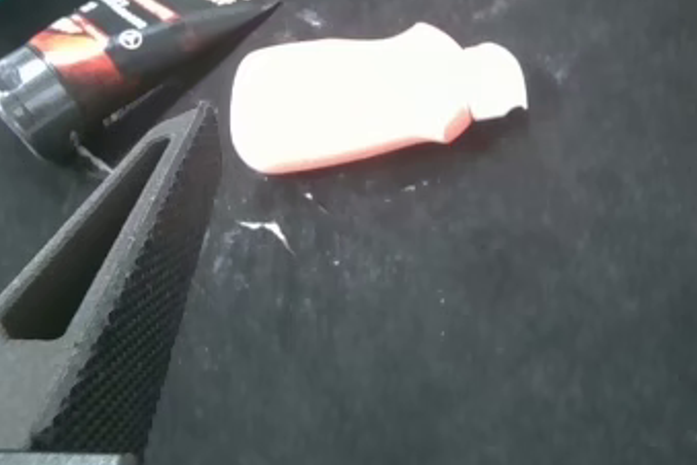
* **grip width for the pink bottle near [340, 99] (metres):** 0.05
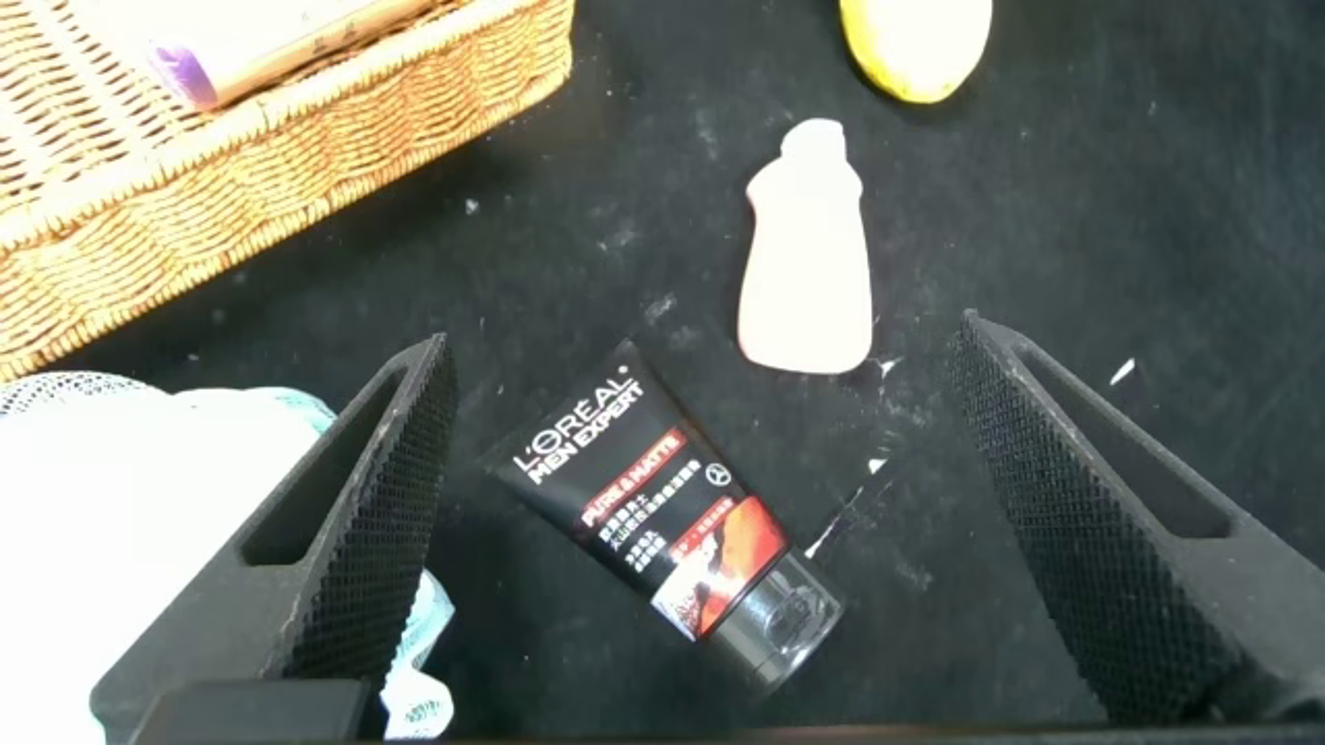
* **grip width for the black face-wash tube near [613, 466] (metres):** 0.05
